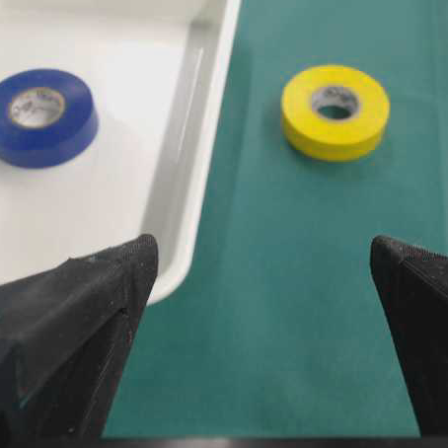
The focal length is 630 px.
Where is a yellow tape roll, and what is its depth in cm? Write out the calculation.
Position in the image: (336, 108)
Endpoints: (282, 113), (389, 113)
Apparent size = 389 − 282 = 107 px
Physical size ≈ 7.4 cm
Distance from the camera = focal length × physical size ÷ apparent size = 630 × 7.4 ÷ 107 = 43.6 cm
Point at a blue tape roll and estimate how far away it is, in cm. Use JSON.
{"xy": [37, 115], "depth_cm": 43.8}
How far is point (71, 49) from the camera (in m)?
0.484
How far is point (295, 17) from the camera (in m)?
0.516
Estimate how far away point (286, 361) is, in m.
0.355
